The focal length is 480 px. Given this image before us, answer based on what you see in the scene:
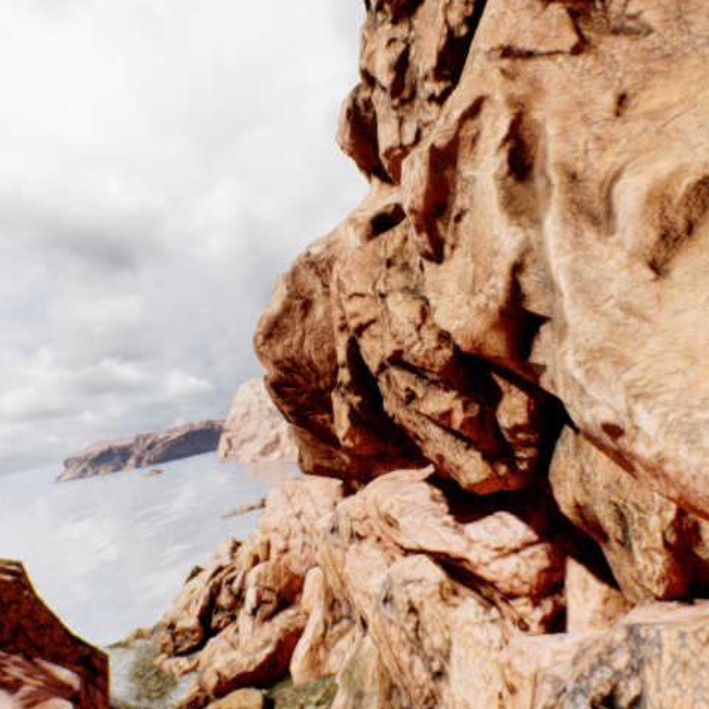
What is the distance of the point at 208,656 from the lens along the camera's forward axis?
33805mm

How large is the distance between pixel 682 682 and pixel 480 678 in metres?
12.5

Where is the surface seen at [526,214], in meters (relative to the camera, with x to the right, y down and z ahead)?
(3.22, -2.65, 9.03)

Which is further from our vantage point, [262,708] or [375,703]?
[262,708]

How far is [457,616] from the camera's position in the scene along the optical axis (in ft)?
62.9

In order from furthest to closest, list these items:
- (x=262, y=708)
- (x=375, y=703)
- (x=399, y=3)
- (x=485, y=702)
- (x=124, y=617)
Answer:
(x=124, y=617), (x=262, y=708), (x=375, y=703), (x=485, y=702), (x=399, y=3)

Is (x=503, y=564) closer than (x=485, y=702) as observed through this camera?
Yes

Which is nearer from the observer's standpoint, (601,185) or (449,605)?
(601,185)

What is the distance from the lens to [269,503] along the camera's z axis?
42.3 m

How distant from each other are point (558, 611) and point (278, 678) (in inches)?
920

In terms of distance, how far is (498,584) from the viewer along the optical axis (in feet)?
51.4

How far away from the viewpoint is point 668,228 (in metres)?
7.05

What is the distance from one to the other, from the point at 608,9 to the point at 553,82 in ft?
8.57

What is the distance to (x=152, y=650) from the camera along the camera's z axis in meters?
38.3

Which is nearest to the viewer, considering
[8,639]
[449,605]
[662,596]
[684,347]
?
[684,347]

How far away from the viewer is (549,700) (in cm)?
918

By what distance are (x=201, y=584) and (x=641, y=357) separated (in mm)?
46218

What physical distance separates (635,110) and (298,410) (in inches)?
955

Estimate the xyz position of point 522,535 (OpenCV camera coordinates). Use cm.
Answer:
(536, 580, 1581)

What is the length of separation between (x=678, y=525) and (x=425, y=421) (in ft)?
20.3

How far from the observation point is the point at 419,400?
42.5 ft

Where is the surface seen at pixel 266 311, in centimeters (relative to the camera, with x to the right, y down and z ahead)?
(-541, -268, 2870)

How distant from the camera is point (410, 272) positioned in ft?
45.3
